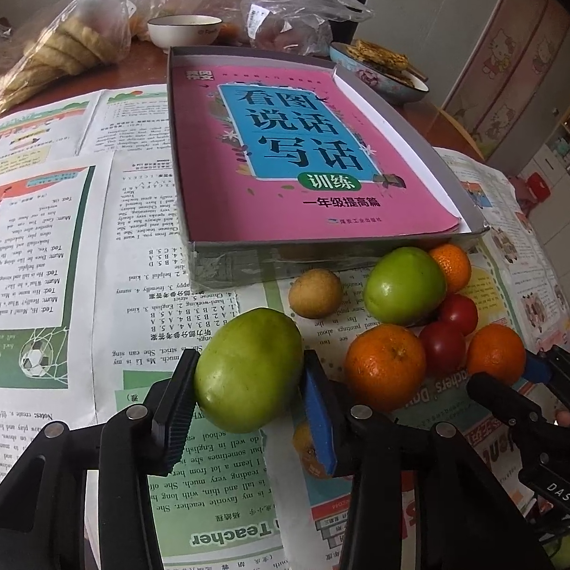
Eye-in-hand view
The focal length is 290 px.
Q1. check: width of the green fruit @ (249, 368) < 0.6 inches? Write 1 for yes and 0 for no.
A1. 0

